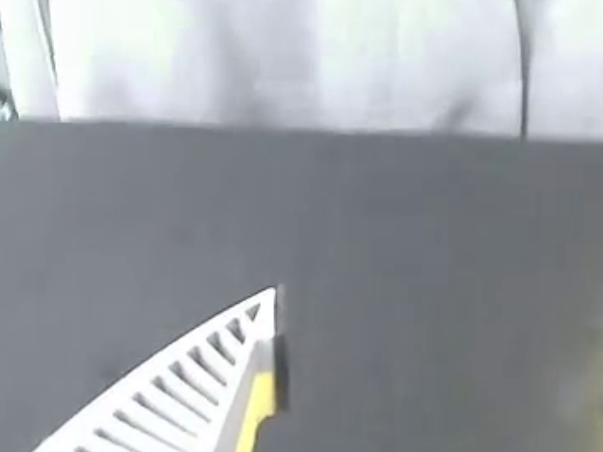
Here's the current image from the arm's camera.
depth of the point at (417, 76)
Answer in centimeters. 70.4 cm
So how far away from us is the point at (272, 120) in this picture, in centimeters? 77.1 cm
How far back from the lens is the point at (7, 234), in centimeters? 54.6 cm
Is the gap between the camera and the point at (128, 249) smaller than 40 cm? no
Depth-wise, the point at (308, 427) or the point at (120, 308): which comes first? the point at (308, 427)
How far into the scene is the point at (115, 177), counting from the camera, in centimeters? 57.9 cm
